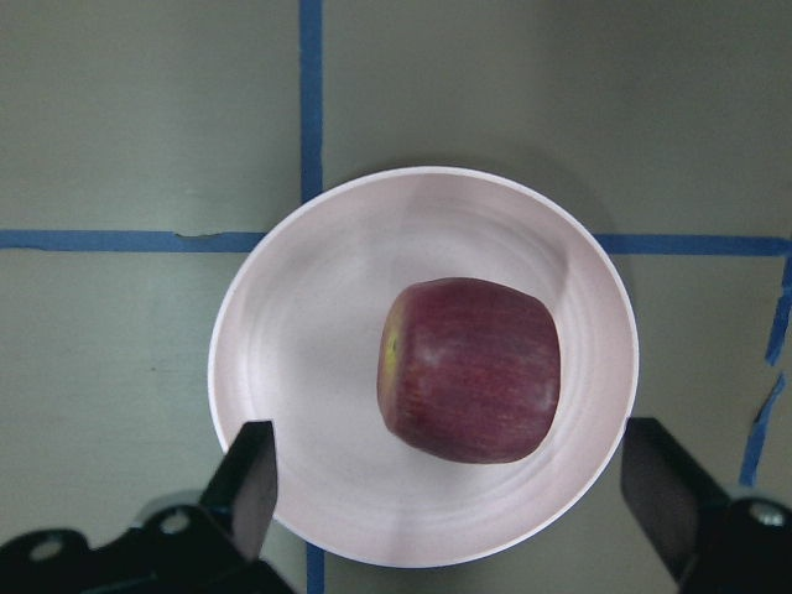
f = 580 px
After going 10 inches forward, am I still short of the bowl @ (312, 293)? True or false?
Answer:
False.
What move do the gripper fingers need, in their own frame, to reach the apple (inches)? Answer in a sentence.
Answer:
Relative to the gripper's fingertips, the apple is positioned 0.4 inches to the right, 0.1 inches up and 1.9 inches forward.
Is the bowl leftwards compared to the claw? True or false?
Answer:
True.
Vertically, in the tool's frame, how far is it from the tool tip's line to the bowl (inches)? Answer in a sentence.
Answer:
Measured in the wrist cam image, the bowl's vertical distance from the end effector's aim line is 0.6 inches up.
